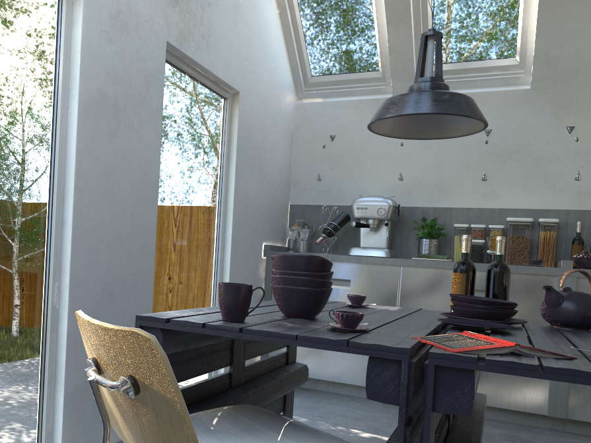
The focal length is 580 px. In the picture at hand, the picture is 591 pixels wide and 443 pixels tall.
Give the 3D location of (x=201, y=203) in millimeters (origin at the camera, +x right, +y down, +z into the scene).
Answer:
(-606, -118, 3736)

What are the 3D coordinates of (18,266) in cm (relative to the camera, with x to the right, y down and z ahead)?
(-114, 18, 224)

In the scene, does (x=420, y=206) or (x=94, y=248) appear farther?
(x=420, y=206)

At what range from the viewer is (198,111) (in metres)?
3.67

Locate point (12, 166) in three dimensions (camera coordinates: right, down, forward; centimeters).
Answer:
(-113, -23, 222)

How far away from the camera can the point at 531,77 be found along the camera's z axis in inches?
182

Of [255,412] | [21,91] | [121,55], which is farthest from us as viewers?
[121,55]

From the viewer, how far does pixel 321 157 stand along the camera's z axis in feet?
16.7

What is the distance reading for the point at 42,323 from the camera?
2.37 metres

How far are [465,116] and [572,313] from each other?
833mm

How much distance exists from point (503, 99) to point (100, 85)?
126 inches

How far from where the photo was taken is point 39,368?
236cm

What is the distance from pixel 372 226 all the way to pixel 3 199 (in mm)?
2963

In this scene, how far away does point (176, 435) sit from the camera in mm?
1157

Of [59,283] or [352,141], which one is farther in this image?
[352,141]

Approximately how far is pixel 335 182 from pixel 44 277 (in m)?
3.06

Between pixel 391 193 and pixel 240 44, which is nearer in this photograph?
pixel 240 44

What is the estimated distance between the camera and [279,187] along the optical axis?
4896mm

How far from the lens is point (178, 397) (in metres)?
1.12

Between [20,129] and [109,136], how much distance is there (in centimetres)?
49

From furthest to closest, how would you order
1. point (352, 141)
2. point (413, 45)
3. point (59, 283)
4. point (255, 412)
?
point (352, 141), point (413, 45), point (59, 283), point (255, 412)

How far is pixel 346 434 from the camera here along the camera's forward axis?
3321mm

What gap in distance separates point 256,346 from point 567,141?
3109 mm
